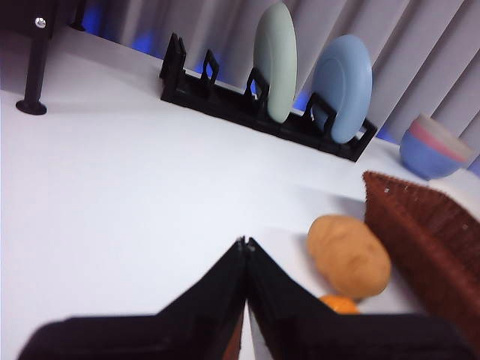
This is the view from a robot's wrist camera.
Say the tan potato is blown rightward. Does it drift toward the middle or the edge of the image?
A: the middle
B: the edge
B
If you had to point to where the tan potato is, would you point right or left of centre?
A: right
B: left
A
